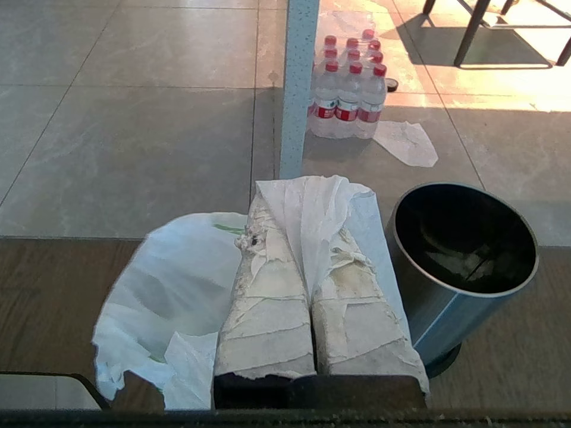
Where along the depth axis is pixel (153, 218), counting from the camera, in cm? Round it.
92
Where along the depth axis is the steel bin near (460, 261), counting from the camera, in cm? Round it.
66
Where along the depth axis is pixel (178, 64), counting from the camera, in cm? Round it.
137
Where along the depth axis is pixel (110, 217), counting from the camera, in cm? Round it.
92
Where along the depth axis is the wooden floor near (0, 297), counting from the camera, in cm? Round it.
77
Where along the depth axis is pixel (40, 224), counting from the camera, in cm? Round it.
89
